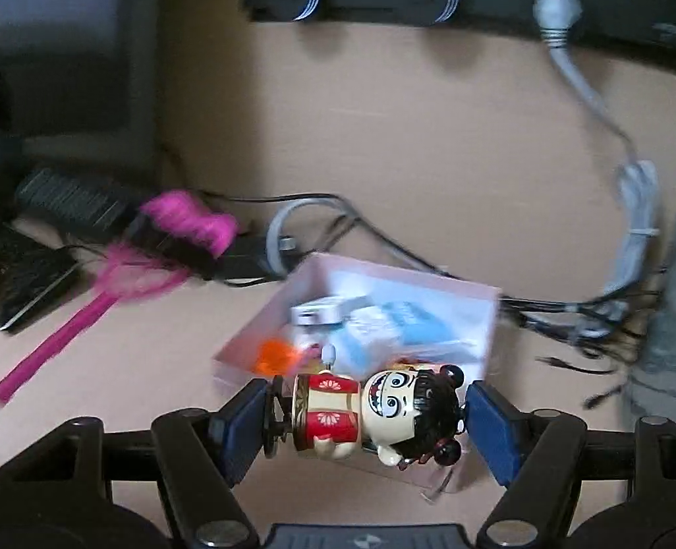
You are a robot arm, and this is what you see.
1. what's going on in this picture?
a gripper is holding a small painted figurine sideways over a desk, with an open box of odds and ends, tangled cables and a keyboard behind it.
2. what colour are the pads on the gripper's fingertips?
dark blue
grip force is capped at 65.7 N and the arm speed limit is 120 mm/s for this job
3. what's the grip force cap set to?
65.7 N
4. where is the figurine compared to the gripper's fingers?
it's held between the two gripper fingers.
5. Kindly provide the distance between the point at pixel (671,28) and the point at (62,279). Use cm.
64.9cm.
